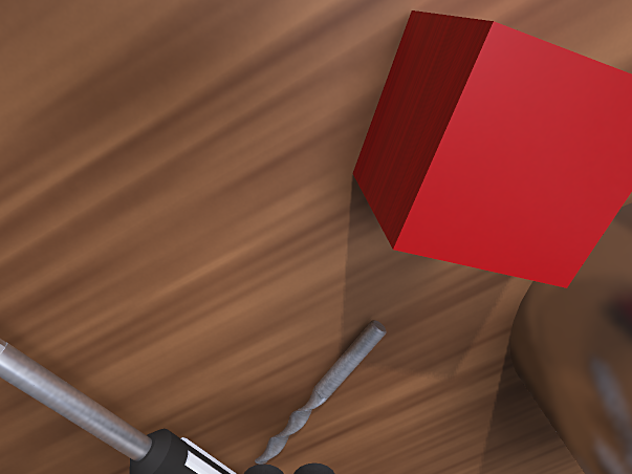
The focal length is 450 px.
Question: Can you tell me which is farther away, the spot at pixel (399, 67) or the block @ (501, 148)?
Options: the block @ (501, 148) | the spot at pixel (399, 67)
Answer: the spot at pixel (399, 67)

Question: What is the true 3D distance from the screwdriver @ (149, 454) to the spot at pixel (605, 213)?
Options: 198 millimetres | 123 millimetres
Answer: 123 millimetres

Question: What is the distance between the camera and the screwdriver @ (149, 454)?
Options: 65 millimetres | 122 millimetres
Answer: 122 millimetres

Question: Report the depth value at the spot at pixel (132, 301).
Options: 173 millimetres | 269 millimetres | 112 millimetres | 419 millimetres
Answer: 112 millimetres

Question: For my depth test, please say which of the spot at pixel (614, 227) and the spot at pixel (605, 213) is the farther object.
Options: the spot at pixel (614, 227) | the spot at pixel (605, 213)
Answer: the spot at pixel (614, 227)

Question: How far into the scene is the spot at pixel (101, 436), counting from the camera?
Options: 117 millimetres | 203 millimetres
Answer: 117 millimetres

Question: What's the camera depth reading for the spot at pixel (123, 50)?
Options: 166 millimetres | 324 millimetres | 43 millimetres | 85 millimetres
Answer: 85 millimetres

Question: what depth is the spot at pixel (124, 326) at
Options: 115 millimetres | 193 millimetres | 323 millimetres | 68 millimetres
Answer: 115 millimetres

